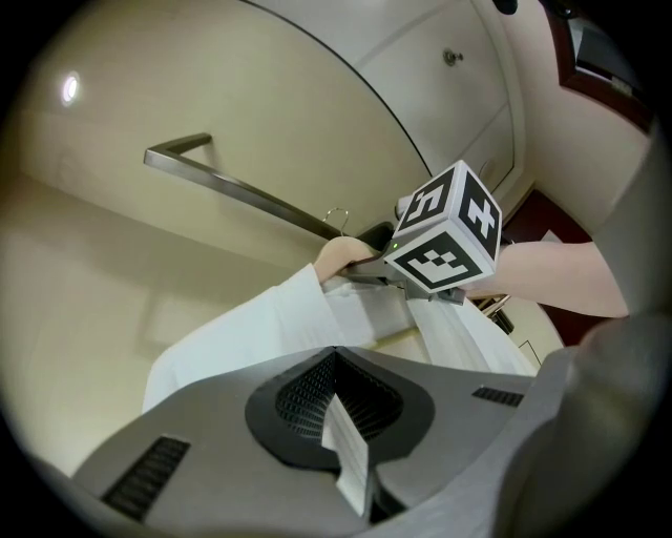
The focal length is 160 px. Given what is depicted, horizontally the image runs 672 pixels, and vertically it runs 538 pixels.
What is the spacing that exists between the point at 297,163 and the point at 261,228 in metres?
0.20

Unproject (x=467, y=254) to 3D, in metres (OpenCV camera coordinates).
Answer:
(0.087, -0.008, 0.086)

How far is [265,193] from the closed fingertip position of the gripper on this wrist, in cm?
19.9

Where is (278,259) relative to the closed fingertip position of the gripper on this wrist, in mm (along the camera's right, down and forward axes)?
(-196, -81, 412)

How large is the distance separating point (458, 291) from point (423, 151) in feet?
2.05

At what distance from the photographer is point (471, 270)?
92mm

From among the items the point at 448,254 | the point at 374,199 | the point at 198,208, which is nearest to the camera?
the point at 448,254

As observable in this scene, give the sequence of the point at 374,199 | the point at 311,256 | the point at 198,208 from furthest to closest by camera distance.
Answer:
the point at 311,256, the point at 374,199, the point at 198,208

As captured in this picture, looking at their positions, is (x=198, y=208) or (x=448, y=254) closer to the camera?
(x=448, y=254)

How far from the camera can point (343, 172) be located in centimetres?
37.7

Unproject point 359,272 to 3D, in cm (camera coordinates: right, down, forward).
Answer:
(3.1, 0.7, 19.5)

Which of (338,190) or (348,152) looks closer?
(348,152)

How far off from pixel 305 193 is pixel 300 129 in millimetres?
156

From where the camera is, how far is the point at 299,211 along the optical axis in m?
0.23

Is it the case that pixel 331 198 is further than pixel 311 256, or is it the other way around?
pixel 311 256

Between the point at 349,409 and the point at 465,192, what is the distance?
16.5 centimetres

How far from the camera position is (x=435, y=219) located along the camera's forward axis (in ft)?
0.28

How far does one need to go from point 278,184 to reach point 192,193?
21.7 centimetres

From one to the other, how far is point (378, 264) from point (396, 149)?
384 mm

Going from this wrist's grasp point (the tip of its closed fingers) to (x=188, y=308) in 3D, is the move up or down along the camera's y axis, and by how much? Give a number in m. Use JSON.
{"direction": "down", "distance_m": 0.033}

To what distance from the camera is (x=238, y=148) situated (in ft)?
0.86

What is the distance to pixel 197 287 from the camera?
0.30 meters

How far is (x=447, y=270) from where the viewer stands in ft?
0.34

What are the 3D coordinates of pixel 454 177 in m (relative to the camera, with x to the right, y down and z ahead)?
(0.083, -0.062, 0.086)

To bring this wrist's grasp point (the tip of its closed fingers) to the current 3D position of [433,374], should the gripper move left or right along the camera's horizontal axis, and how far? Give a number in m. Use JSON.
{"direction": "right", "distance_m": 0.041}

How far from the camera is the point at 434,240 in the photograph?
0.09m

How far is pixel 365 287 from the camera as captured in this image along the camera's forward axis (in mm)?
211
